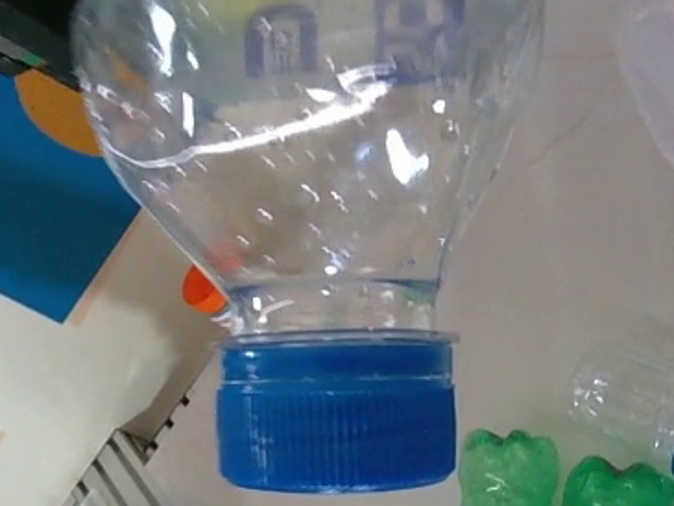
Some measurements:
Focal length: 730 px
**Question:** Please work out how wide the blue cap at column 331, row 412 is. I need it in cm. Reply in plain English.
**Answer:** Close to 1.9cm.

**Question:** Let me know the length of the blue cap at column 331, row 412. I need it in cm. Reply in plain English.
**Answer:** close to 3.0cm

